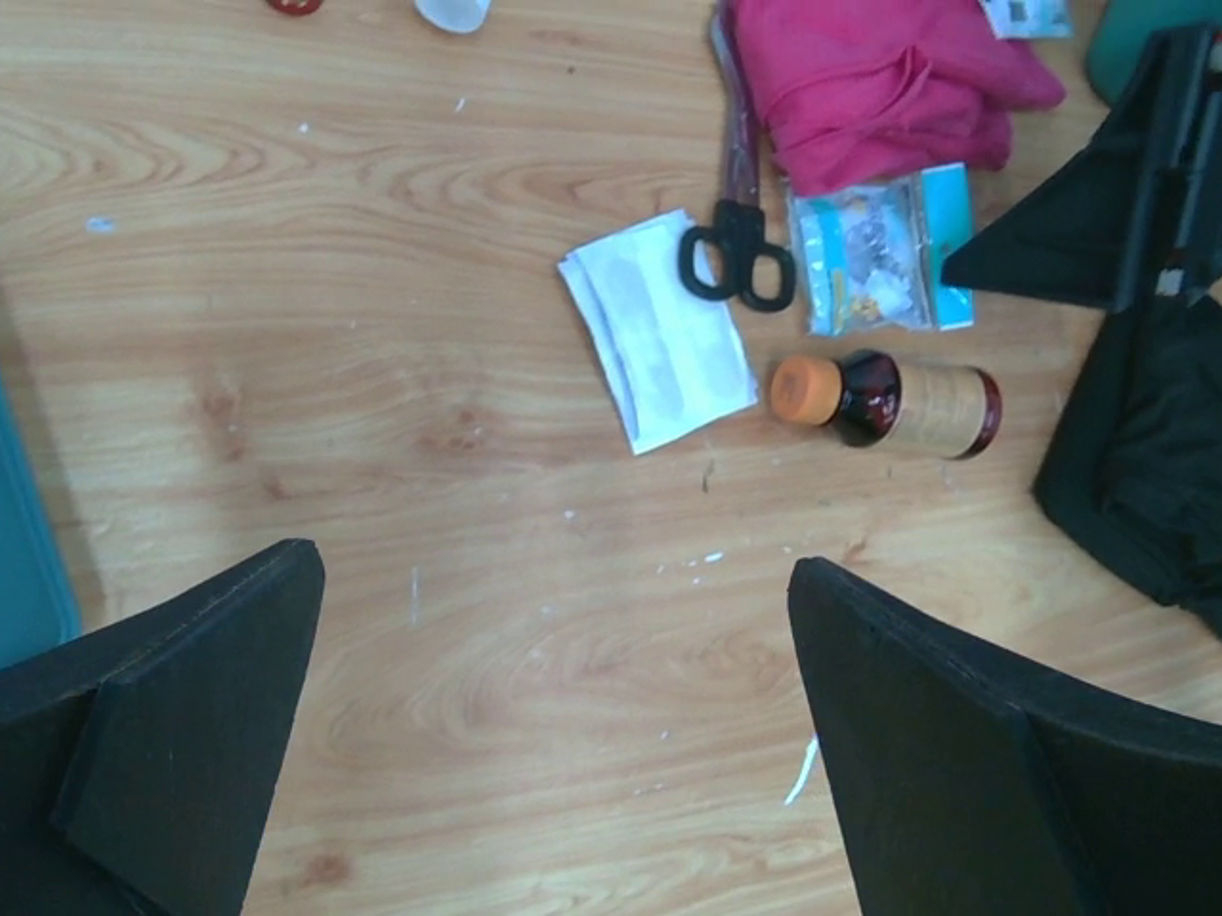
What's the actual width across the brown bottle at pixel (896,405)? About 3.7 centimeters, judging by the image.
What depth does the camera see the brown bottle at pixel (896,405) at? Depth: 34.9 centimeters.
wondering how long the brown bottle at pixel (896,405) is My estimate is 10.5 centimeters.
